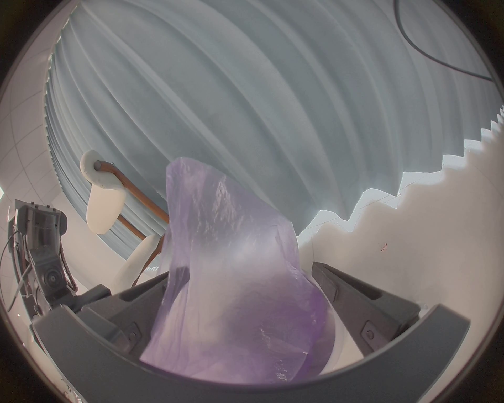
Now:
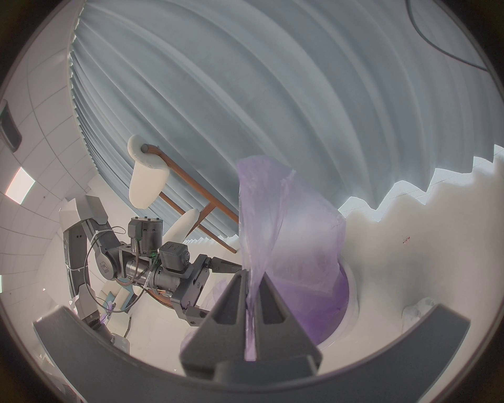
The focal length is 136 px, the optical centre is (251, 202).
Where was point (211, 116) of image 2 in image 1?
[172, 132]
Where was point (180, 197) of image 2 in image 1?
[142, 221]
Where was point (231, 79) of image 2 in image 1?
[192, 91]
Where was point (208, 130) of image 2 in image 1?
[167, 147]
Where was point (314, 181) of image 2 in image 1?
[281, 197]
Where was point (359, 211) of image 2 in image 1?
[331, 223]
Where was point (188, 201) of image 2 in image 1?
[151, 226]
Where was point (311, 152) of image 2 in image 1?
[277, 168]
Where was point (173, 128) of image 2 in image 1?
[133, 145]
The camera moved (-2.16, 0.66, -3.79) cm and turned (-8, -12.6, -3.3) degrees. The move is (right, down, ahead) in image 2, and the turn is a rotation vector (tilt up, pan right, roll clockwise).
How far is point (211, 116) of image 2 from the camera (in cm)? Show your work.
Match in image 1: (172, 132)
Lens distortion: too large to triangulate
Estimated depth ≈ 44.6 cm
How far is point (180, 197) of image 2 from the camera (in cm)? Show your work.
Match in image 1: (142, 221)
Lens distortion: too large to triangulate
Estimated depth ≈ 87.4 cm
